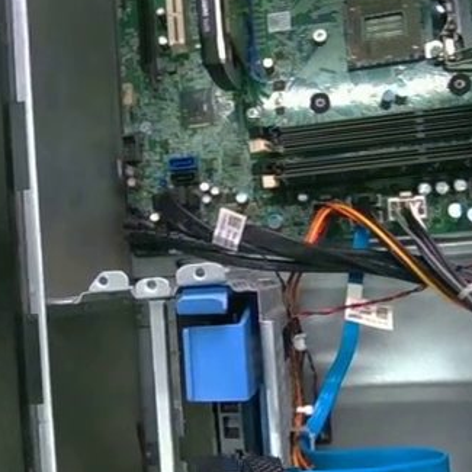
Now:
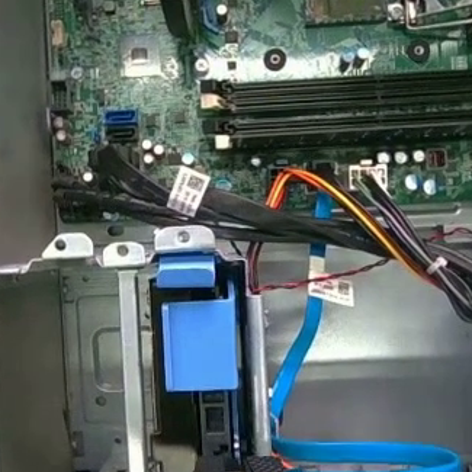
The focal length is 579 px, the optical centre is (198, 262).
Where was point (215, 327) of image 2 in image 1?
[227, 347]
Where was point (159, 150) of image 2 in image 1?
[215, 191]
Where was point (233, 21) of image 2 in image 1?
[280, 71]
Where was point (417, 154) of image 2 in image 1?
[458, 184]
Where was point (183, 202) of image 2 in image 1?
[226, 239]
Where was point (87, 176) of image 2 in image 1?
[154, 216]
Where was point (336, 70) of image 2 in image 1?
[378, 108]
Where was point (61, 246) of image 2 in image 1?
[104, 281]
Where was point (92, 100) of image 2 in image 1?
[158, 150]
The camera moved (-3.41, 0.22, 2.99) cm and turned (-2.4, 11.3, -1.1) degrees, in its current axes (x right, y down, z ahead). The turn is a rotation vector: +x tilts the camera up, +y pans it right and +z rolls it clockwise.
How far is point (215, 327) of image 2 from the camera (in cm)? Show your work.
Same point in image 1: (227, 347)
Lens distortion: small
Corrected for the turn = (227, 347) rotated by (2.4, -11.3, 1.1) degrees = (111, 322)
Disparity in x = 111 − 215 = -104 px
Pixels from centre = 111 − 198 = -87 px
Depth = (focal length × move right − pixels from centre × move ahead) ÷ disparity = (579 × (-3.41) − (-87) × 2.99) ÷ (-104) = (-1974.39 − (-260.13)) ÷ (-104) = -1714.26 ÷ (-104) = 16.5 cm
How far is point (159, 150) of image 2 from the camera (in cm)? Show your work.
Same point in image 1: (215, 191)
Lens distortion: small
Corrected for the turn = (215, 191) rotated by (2.4, -11.3, 1.1) degrees = (101, 164)
Disparity in x = 101 − 159 = -58 px
Pixels from centre = 101 − 198 = -97 px
Depth = (focal length × move right − pixels from centre × move ahead) ÷ disparity = (579 × (-3.41) − (-97) × 2.99) ÷ (-58) = (-1974.39 − (-290.03)) ÷ (-58) = -1684.36 ÷ (-58) = 29.0 cm
